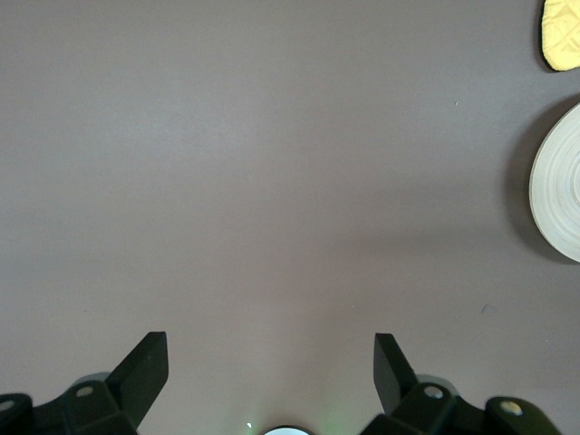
Input: If I'm looking through this camera, how far away is the round pale wooden plate @ (x=560, y=186) (meters)?
Output: Approximately 0.593 metres
Input: If I'm looking through this camera, how far away is the point at (x=186, y=374) (meters)?
Output: Approximately 0.702 metres
Input: If I'm looking through this camera, how far away is the point at (x=507, y=196) (meters)?
Output: Approximately 0.616 metres
Input: If I'm looking through this camera, how far away is the point at (x=333, y=263) (meters)?
Output: Approximately 0.647 metres
Input: If I'm looking through this camera, how far away is the point at (x=481, y=268) (meters)?
Output: Approximately 0.642 metres
Input: If I'm looking through this camera, how far away is the point at (x=493, y=362) (meters)?
Output: Approximately 0.677 metres
